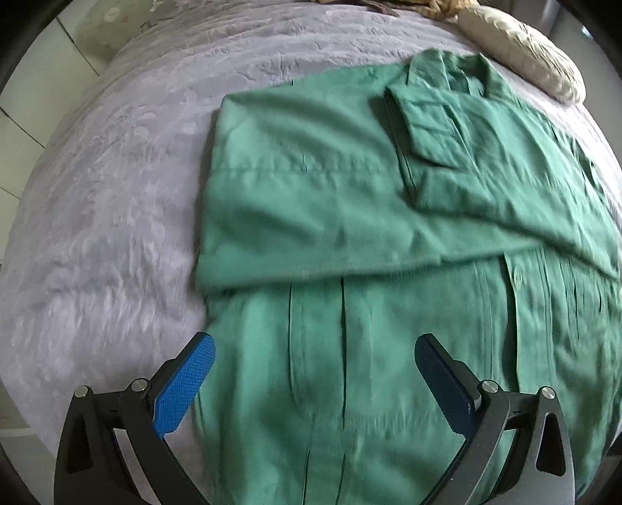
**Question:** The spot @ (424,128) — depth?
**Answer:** 6.1 inches

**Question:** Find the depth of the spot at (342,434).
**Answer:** 4.3 inches

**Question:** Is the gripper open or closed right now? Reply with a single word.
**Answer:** Open

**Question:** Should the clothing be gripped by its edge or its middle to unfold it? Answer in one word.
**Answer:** Edge

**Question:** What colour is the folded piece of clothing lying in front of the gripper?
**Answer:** The folded clothing is green.

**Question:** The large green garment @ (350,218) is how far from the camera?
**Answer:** 5.9 inches

